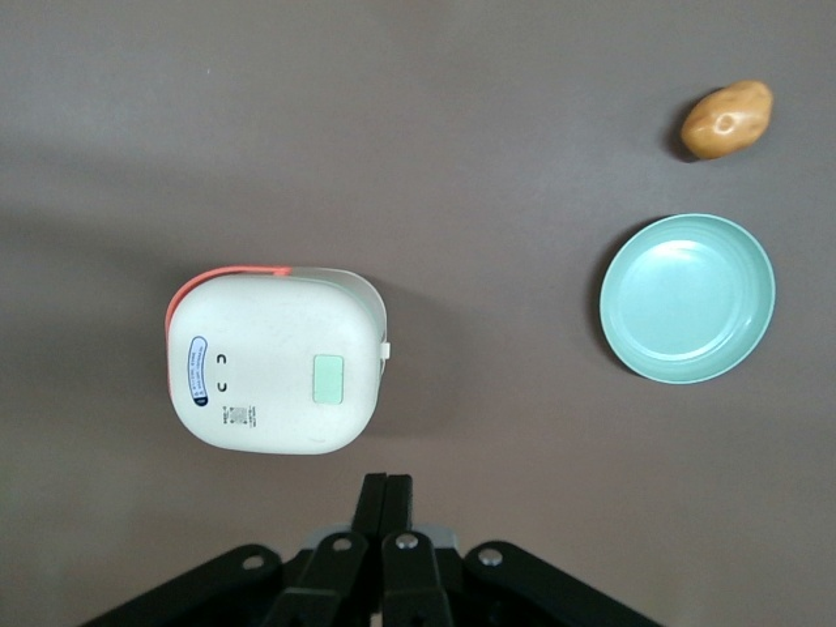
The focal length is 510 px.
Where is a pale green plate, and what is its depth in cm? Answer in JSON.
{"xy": [689, 286], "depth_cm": 58.9}
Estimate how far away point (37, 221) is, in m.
0.605
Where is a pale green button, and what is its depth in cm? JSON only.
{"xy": [327, 365], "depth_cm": 43.6}
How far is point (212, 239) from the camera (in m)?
0.603
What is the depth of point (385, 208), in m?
0.591
